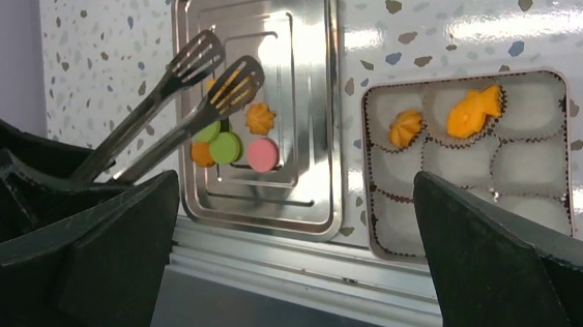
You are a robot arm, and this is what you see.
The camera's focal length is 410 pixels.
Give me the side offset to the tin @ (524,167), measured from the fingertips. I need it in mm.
right by 205
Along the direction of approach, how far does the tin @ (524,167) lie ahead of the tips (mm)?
128
